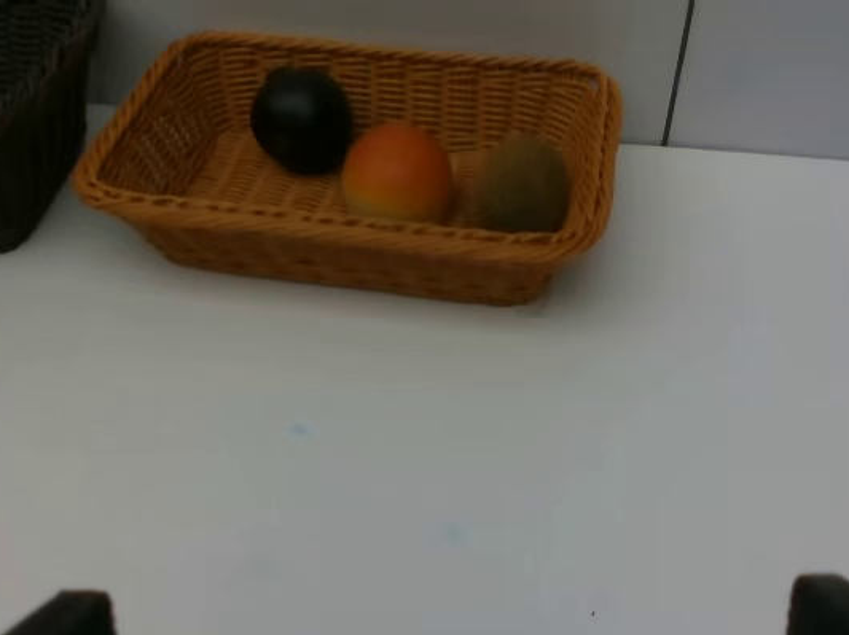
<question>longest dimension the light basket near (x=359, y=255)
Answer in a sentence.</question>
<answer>I'd say 298 mm.</answer>
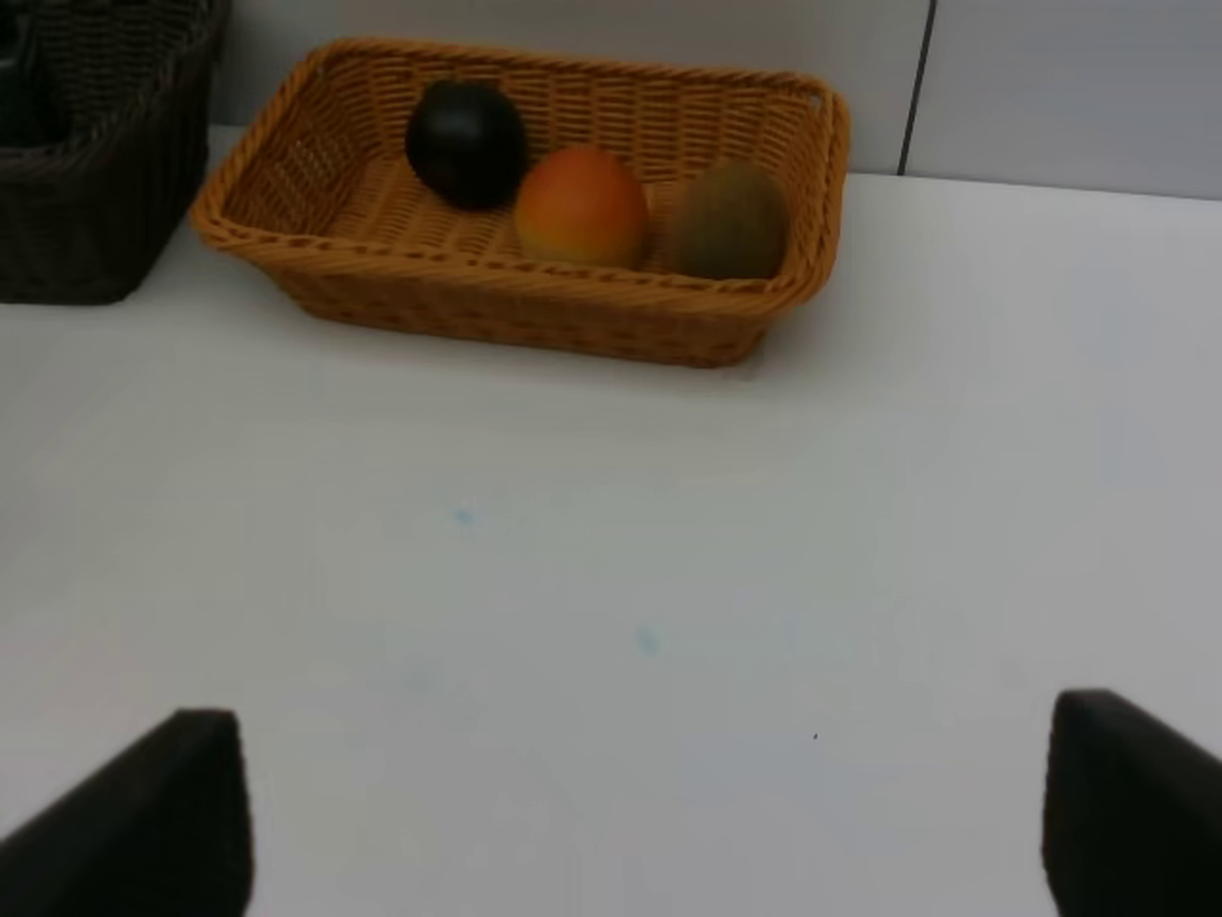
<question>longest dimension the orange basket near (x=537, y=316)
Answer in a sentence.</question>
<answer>I'd say 297 mm.</answer>
